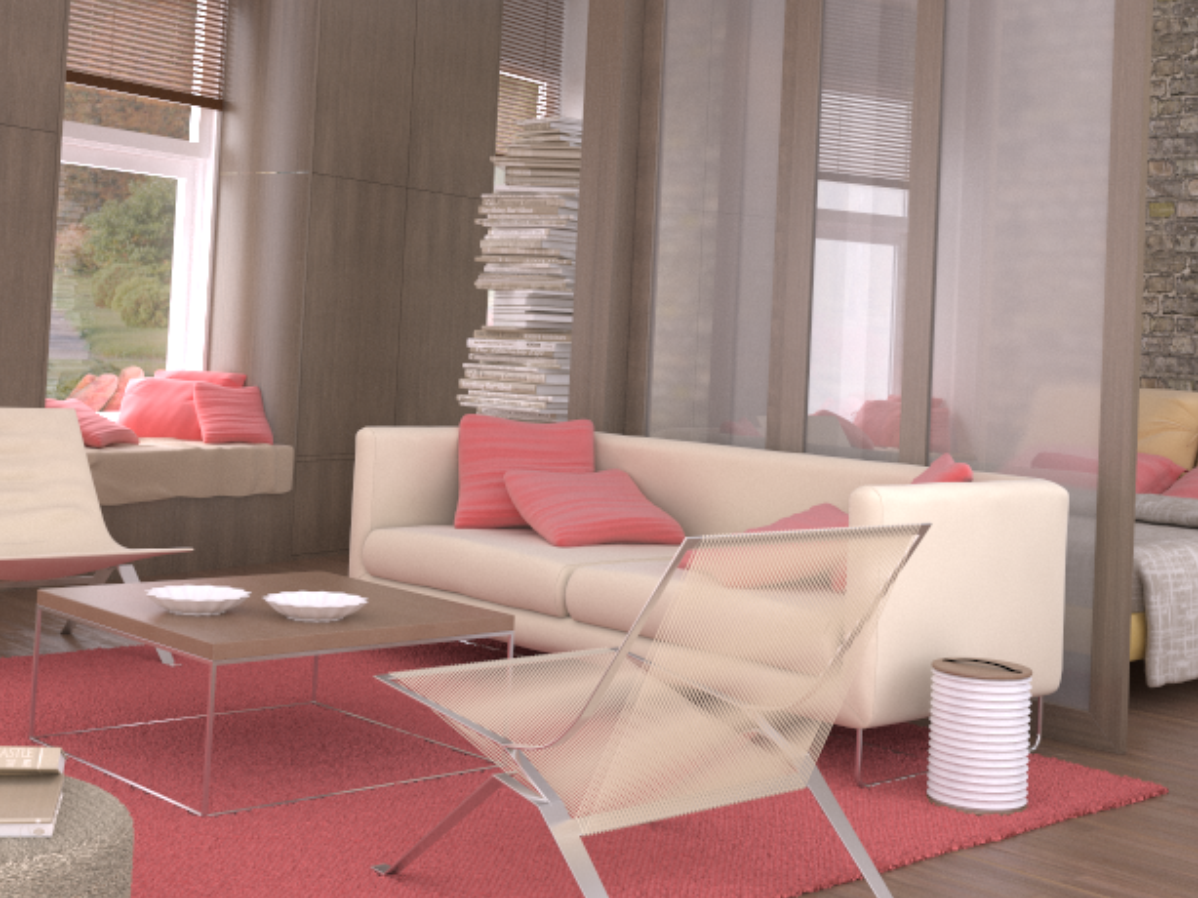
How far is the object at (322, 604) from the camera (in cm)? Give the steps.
Endpoints: (263, 599), (367, 600)
Actual size ≈ 24.8 cm
Size in pixels = √((367 - 263)² + (600 - 599)²) = 104 px
Focal length ≈ 1730 px
Depth = focal length × actual size / size in pixels = 1730 × 24.8 / 104 = 412.5 cm
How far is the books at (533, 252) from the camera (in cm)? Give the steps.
Endpoints: (479, 249), (575, 252)
Actual size ≈ 43.1 cm
Size in pixels = √((575 - 479)² + (252 - 249)²) = 96 px
Depth = focal length × actual size / size in pixels = 1730 × 43.1 / 96 = 776.7 cm
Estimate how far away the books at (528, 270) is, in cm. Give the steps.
Endpoints: (485, 268), (574, 271)
Actual size ≈ 40.2 cm
Size in pixels = √((574 - 485)² + (271 - 268)²) = 89 px
Depth = focal length × actual size / size in pixels = 1730 × 40.2 / 89 = 781.4 cm
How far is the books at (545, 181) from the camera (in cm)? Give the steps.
Endpoints: (503, 178), (579, 181)
Actual size ≈ 34.4 cm
Size in pixels = √((579 - 503)² + (181 - 178)²) = 76 px
Depth = focal length × actual size / size in pixels = 1730 × 34.4 / 76 = 783.1 cm
